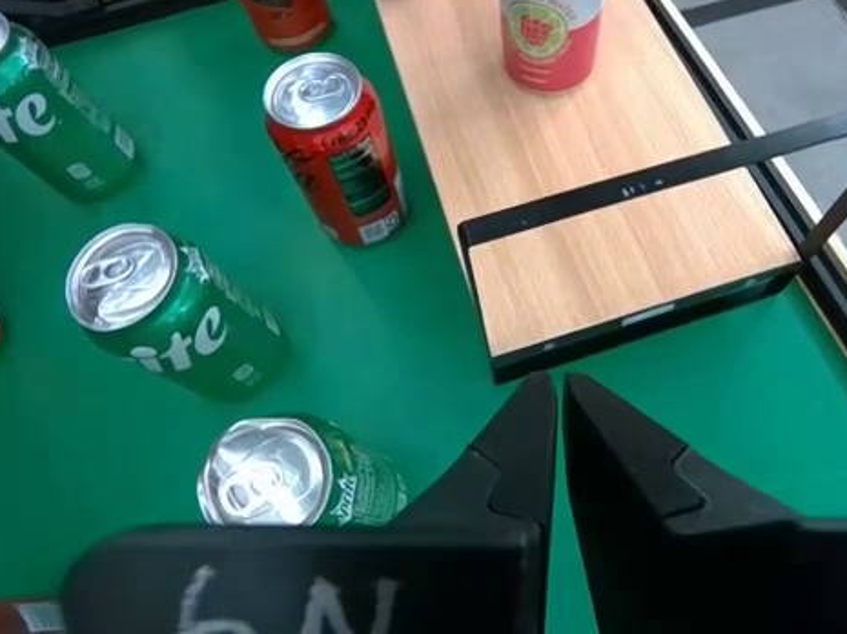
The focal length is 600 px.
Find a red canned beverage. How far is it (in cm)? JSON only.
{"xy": [323, 106], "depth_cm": 31.8}
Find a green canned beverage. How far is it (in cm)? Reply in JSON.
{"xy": [161, 308], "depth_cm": 27.4}
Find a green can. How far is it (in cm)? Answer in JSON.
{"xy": [2, 81], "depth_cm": 34.9}
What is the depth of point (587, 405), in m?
0.090
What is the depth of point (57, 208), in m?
0.442
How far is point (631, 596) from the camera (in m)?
0.070
